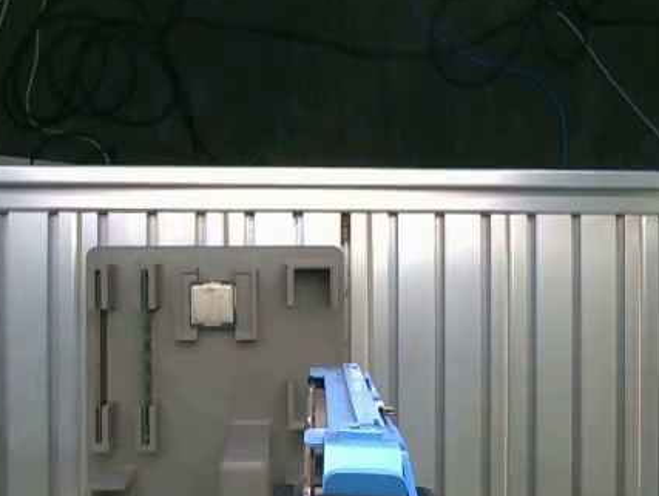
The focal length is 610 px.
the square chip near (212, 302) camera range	48 centimeters
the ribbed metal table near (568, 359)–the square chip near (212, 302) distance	31 centimeters
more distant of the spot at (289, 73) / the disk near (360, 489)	the spot at (289, 73)
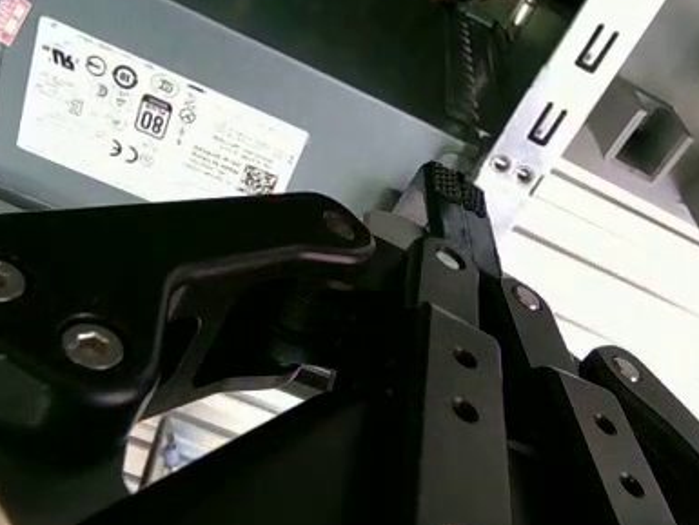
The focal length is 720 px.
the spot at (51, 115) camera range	21 centimeters
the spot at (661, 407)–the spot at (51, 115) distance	18 centimeters
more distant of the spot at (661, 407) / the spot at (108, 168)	the spot at (108, 168)
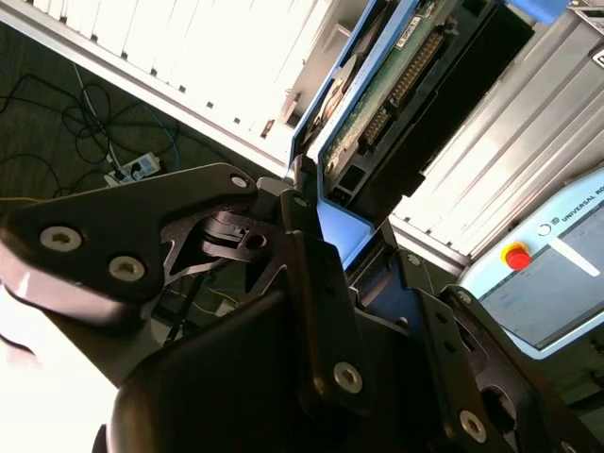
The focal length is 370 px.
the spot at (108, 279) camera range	7 centimeters
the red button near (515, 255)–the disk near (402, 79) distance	47 centimeters
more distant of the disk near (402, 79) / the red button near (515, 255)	the red button
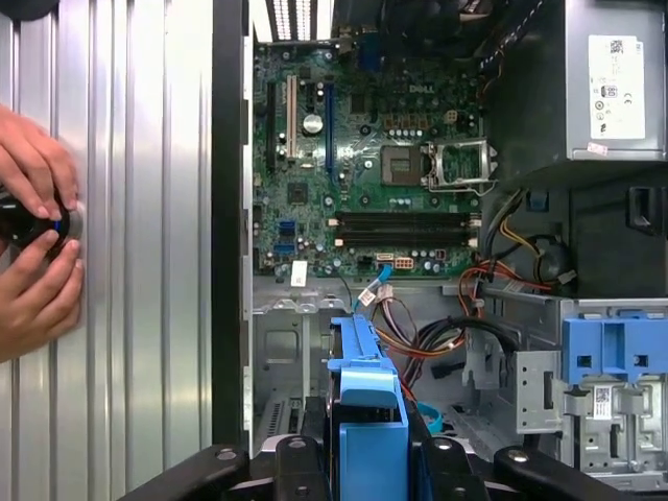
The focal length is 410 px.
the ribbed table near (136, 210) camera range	45 centimeters
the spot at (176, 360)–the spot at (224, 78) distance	31 centimeters
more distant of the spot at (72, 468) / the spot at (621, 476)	the spot at (72, 468)
